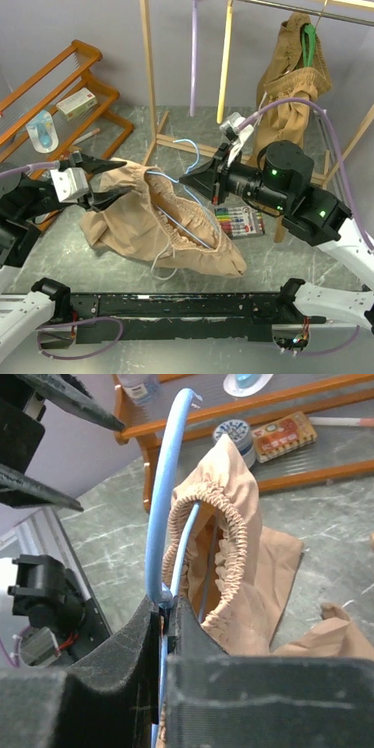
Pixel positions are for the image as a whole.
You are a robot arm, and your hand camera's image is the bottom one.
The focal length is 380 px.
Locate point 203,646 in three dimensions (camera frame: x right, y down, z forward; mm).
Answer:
(4, 21, 91)

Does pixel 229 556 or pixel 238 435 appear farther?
pixel 238 435

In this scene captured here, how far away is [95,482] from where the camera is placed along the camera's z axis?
0.819m

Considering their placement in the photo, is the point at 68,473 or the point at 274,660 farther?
the point at 68,473

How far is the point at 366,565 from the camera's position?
0.533 meters

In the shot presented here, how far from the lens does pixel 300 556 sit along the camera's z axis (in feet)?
1.875

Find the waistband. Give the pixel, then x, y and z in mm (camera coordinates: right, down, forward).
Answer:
(220, 536), at (21, -16, 241)

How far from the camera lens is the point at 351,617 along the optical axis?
50.3 centimetres

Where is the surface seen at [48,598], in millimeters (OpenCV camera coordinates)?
(-187, 50, 506)

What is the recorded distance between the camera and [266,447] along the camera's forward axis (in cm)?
66.5

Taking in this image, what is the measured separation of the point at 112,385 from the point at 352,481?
1.523 feet

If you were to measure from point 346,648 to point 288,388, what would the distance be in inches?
14.36

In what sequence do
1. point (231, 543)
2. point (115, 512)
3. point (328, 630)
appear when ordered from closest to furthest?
1. point (231, 543)
2. point (328, 630)
3. point (115, 512)

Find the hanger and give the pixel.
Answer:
(162, 498)

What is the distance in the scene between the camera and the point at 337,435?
2.165 feet

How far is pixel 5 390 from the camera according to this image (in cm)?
23.1

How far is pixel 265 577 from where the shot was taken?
1.834 ft

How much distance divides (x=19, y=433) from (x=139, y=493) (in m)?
0.504

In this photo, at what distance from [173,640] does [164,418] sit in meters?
0.554
